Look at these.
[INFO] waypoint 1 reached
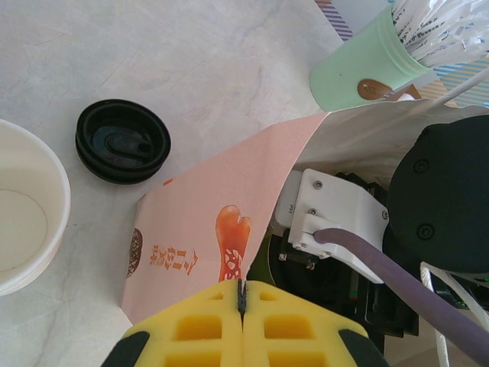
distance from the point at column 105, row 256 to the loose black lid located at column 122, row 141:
5 inches
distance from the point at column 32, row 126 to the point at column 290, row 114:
13 inches
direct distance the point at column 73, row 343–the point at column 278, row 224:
9 inches
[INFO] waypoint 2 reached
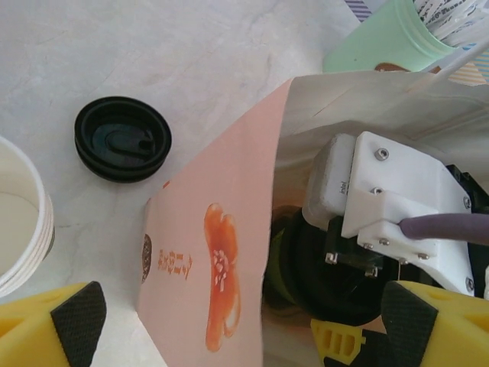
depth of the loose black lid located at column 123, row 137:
12 inches
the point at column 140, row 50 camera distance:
14 inches
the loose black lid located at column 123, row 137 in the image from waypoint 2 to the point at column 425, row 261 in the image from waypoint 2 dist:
11 inches
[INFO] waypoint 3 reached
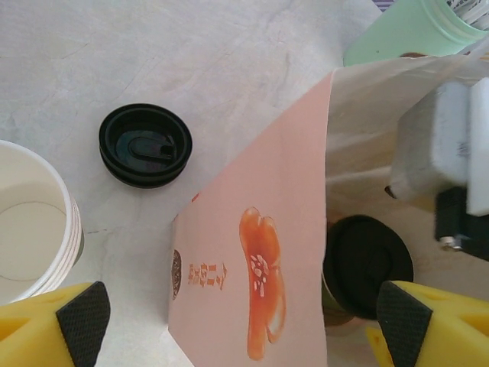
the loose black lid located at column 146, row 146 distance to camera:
12 inches
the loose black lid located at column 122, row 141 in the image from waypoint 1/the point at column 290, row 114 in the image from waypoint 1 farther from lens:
the point at column 290, row 114 in the image from waypoint 1
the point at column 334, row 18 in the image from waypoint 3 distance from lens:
19 inches
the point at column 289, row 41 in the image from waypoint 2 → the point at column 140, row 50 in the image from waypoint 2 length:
9 inches
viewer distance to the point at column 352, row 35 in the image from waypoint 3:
19 inches
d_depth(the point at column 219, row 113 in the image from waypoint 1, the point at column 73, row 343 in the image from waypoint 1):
6 inches
